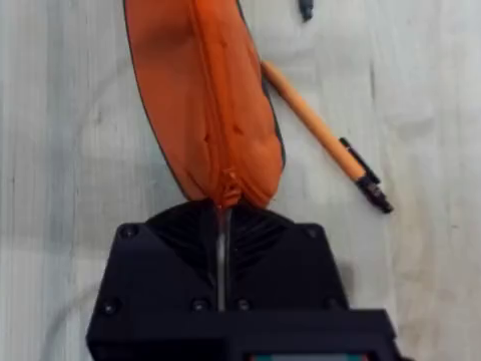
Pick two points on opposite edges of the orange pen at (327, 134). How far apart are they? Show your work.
Actual span ≈ 14.5 cm
Opposite edges: (266, 61), (391, 210)
Span in pixels = √((391 - 266)² + (210 - 61)²) = 194 px
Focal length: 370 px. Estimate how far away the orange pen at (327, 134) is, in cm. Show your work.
Distance from the camera = focal length × actual span / span in pixels = 370 × 14.5 / 194 = 27.7 cm
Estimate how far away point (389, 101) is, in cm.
28.5
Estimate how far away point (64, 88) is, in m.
0.276
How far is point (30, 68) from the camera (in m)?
0.277
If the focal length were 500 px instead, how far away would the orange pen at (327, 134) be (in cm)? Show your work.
Distance from the camera = focal length × actual span / span in pixels = 500 × 14.5 / 194 = 37.4 cm
